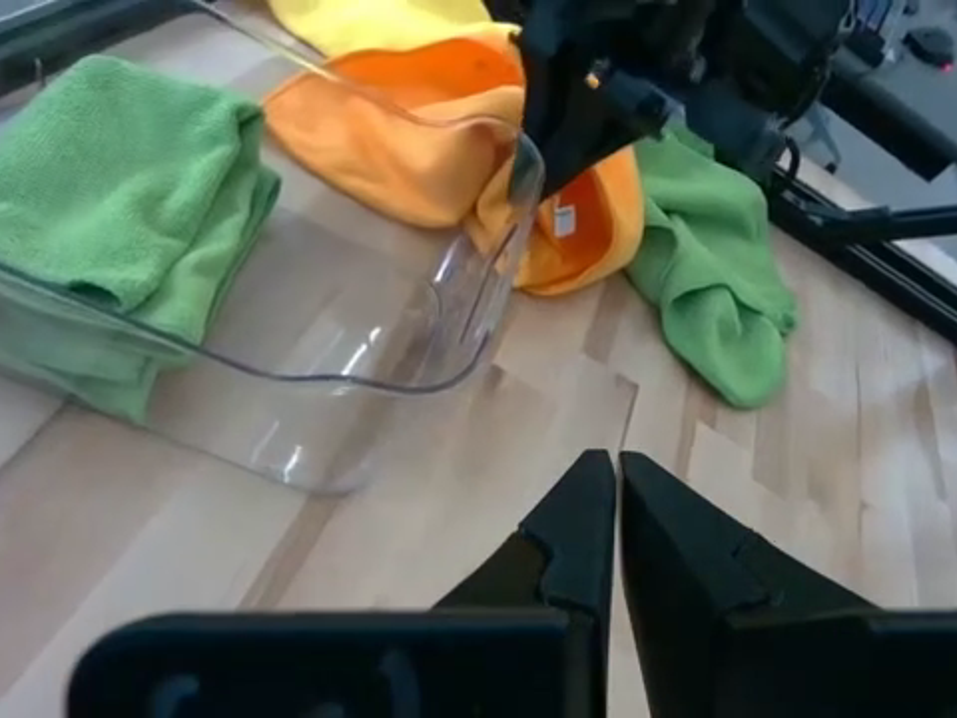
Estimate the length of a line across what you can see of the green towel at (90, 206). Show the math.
True span ~ 13.8 cm
Edges: (6, 366), (159, 75)
Span in the image = sqrt((159 - 6)**2 + (366 - 75)**2) = 329 px
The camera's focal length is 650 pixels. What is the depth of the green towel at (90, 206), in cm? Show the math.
Depth = focal length * true span / span in the image = 650 * 13.8 / 329 = 27.3 cm
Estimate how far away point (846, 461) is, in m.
0.450
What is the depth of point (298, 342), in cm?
30.5
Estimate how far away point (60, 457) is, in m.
0.233
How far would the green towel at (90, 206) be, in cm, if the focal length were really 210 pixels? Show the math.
Depth = focal length * true span / span in the image = 210 * 13.8 / 329 = 8.8 cm
